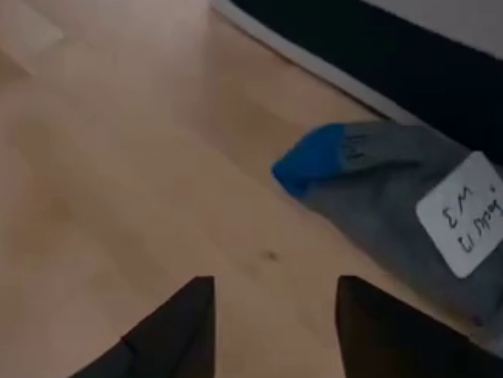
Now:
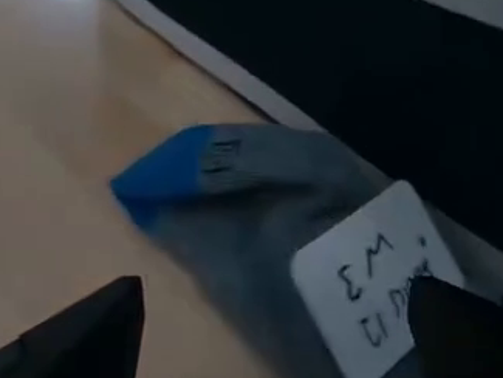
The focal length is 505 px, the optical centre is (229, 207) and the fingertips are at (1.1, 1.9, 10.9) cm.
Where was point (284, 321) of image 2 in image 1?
[405, 246]
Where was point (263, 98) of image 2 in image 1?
[366, 95]
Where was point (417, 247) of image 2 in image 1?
[489, 192]
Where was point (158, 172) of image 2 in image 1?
[309, 159]
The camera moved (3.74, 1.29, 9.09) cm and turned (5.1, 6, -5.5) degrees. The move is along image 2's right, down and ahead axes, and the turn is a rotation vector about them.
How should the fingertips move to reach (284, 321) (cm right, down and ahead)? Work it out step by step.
In image 1: (405, 246)
Lens distortion: small
Corrected for the turn = (405, 246) rotated by (-5.1, -6, 5.5) degrees = (343, 304)
Parallax in x = 343 - 284 = 59 px
Pixels from centre = 343 - 229 = 114 px
Depth = (focal length · move right - pixels from centre · move ahead) / parallax = (505 · 3.74 - 114 · 9.09) / 59 = (1888.7 - 1036.26) / 59 = 852.44 / 59 = 14.4 cm
Right of the camera = (x - centre x) · depth / focal length = (284 - 229) · 14.4 / 505 = 1.6 cm
Down from the camera = (y - centre y) · depth / focal length = (321 - 207) · 14.4 / 505 = 3.3 cm
Offset = (right, down, depth) - fingertips = (1.6, 3.3, 14.4) - (1.1, 1.9, 10.9) = (0.5, 1.4, 3.5) cm
Between the fingers? no
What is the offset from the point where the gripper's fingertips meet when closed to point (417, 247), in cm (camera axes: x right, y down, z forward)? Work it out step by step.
In image 1: (489, 192)
Lens distortion: small, but the parallax is too slight for a reliable depth
Depth by eye ≈ 13.4 cm
Right of the camera = (x - centre x) · depth / focal length = (417 - 229) · 13.4 / 505 = 5.0 cm
Down from the camera = (y - centre y) · depth / focal length = (247 - 207) · 13.4 / 505 = 1.1 cm
Offset = (right, down, depth) - fingertips = (5.0, 1.1, 13.4) - (1.1, 1.9, 10.9) = (3.9, -0.8, 2.5) cm
Between the fingers? no
